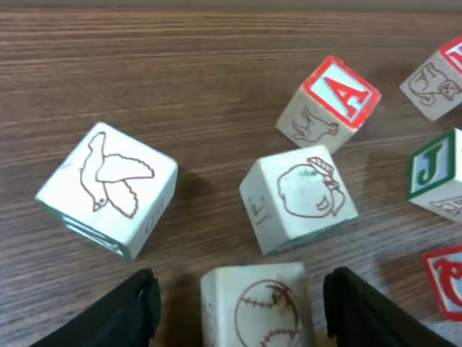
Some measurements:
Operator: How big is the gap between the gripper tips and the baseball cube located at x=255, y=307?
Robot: 0.8cm
